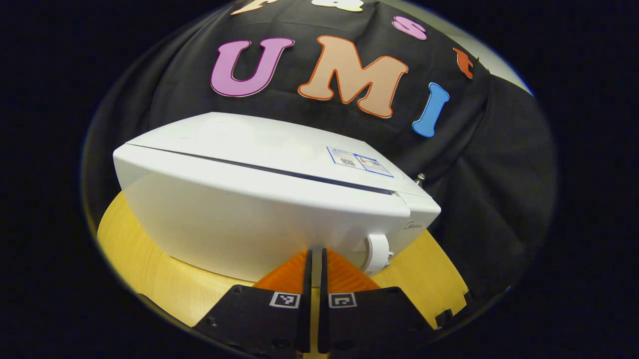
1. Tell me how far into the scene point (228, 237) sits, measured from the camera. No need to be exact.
Roughly 0.12 metres.
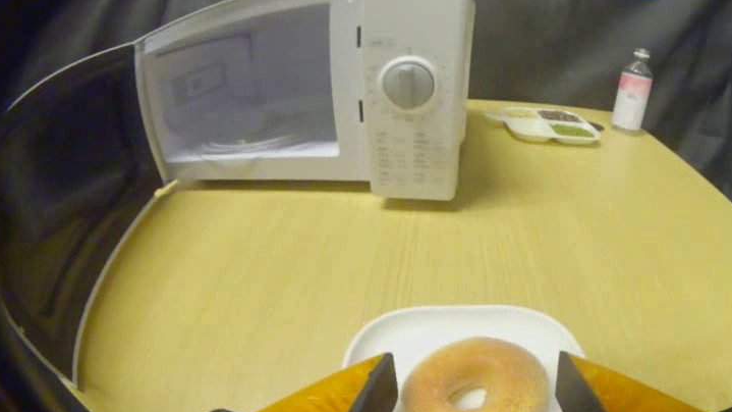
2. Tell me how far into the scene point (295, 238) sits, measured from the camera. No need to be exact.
Roughly 0.30 metres.
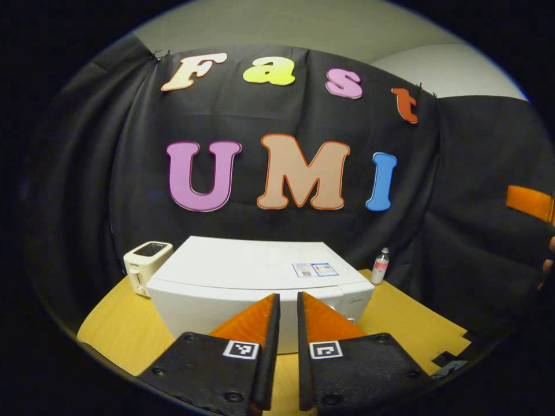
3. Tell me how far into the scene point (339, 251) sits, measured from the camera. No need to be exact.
Roughly 0.75 metres.
